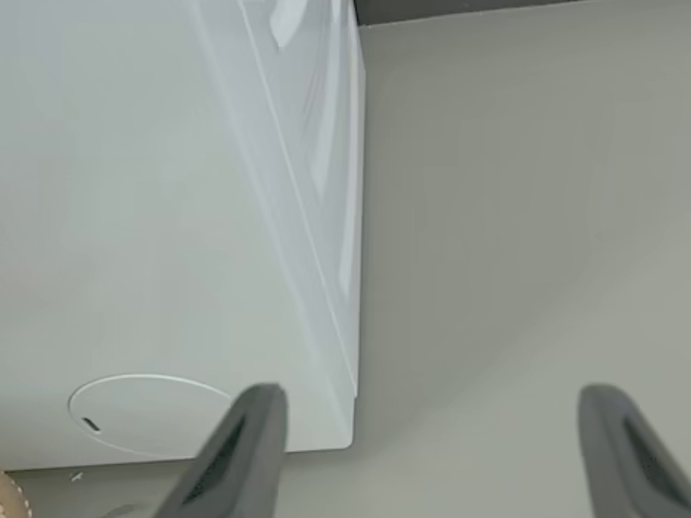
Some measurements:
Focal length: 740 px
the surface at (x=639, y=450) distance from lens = 9.1 centimeters
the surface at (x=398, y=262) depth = 67.0 centimeters
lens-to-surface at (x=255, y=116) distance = 33.8 centimeters
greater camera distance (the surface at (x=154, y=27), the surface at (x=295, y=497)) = the surface at (x=295, y=497)
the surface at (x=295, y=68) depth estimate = 44.7 centimeters
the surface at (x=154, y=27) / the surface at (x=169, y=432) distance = 29.5 centimeters
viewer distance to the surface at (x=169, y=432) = 49.4 centimeters
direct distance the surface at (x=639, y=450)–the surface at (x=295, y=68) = 38.6 centimeters
